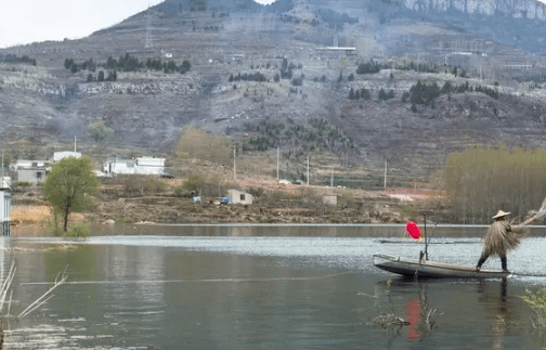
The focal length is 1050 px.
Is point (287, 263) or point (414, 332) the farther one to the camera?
point (287, 263)

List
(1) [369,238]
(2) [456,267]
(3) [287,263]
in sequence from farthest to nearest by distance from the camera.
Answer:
(1) [369,238] > (3) [287,263] > (2) [456,267]

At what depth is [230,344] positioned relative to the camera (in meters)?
21.4

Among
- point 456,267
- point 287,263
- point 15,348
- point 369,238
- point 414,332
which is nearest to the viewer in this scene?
point 15,348

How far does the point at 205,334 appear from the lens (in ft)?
75.1

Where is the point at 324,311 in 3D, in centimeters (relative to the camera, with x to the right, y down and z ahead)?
(134, 359, 2796)

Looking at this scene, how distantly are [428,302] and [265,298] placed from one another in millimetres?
4807

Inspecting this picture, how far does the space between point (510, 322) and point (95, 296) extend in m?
12.2

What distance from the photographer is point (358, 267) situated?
153 ft

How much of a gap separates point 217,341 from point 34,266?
21970 mm

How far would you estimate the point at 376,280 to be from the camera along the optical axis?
39.0m

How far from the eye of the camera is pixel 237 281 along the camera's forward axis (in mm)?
37870

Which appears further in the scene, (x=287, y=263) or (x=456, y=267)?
(x=287, y=263)

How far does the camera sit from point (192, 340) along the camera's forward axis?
2181cm

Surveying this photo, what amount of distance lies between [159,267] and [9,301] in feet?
59.3

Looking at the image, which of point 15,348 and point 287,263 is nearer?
point 15,348

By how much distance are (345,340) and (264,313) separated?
565 centimetres

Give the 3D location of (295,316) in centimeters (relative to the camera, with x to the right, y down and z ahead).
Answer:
(55, 357, 2668)

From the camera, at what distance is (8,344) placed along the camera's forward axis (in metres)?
20.3

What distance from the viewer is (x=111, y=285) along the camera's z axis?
34.9 metres

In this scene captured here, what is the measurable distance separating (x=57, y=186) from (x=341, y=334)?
57.2 m

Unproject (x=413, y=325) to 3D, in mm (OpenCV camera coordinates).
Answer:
(3223, 3478, 24692)

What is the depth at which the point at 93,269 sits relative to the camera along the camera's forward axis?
42328 mm
